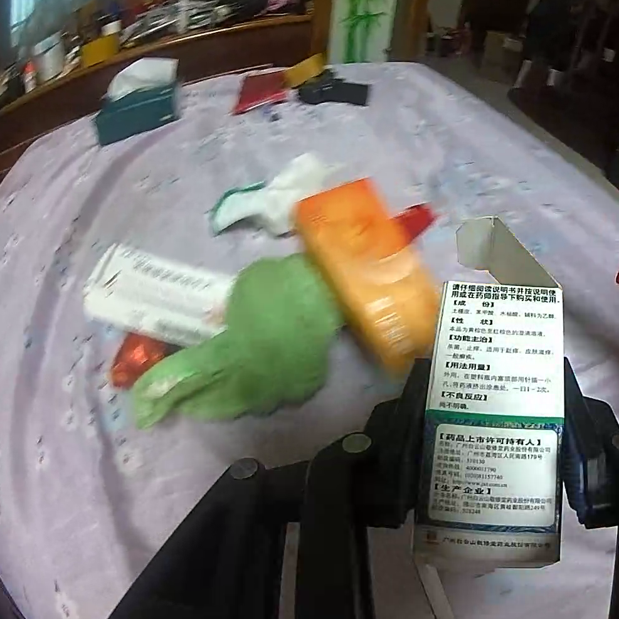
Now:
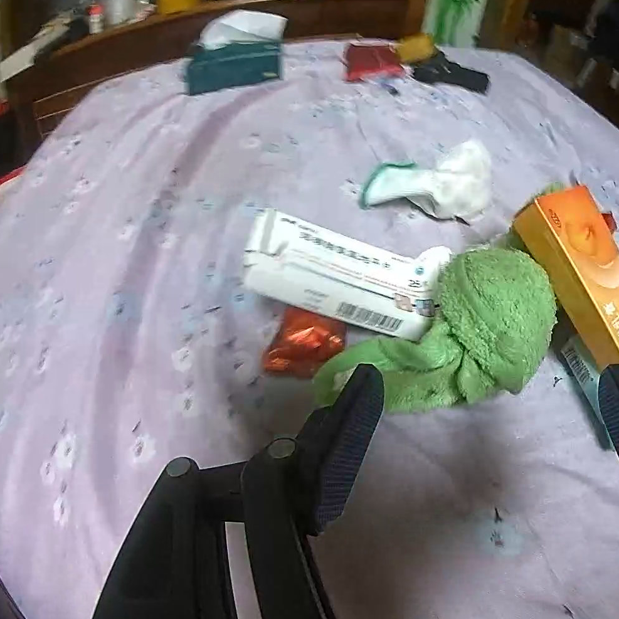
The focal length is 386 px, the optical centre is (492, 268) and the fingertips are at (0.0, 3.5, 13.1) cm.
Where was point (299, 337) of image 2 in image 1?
[131, 355]
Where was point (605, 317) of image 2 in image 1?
[370, 315]
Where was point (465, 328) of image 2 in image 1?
[234, 337]
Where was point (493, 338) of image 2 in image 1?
[256, 345]
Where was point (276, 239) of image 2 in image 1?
[111, 271]
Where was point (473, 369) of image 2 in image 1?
[252, 376]
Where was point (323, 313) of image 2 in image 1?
[147, 332]
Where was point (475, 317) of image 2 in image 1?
[240, 324]
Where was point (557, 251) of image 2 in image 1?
[319, 251]
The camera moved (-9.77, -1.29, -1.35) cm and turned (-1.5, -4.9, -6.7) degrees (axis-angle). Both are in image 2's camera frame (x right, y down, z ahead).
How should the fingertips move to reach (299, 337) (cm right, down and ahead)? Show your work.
Same point in image 1: (131, 355)
Lens distortion: too large to triangulate
Depth by eye ~ 17.0 cm
Right of the camera ~ -9.5 cm
Down from the camera ~ 3.4 cm
From the fingertips = (right, down, depth) - fingertips = (-9.5, 3.4, 17.0) - (0.0, 3.5, 13.1) = (-9.5, -0.1, 3.9) cm
Is that point where the fingertips would close? no
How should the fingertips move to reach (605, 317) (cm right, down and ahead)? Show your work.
Same point in image 1: (370, 315)
Lens distortion: small
Without the rotation = (370, 315) rotated by (1.5, 4.9, 6.7) degrees = (402, 292)
Parallax in x = 402 - 605 = -203 px
Pixels from centre = 402 - 492 = -90 px
Depth = (focal length * move right - pixels from centre * move ahead) / parallax = (386 * (-9.77) - (-90) * (-1.35)) / (-203) = (-3771.22 - 121.5) / (-203) = -3892.72 / (-203) = 19.2 cm
Right of the camera ~ 5.8 cm
Down from the camera ~ 2.5 cm
From the fingertips = (right, down, depth) - fingertips = (5.8, 2.5, 19.2) - (0.0, 3.5, 13.1) = (5.8, -1.0, 6.1) cm
Is that point where the fingertips would close? no
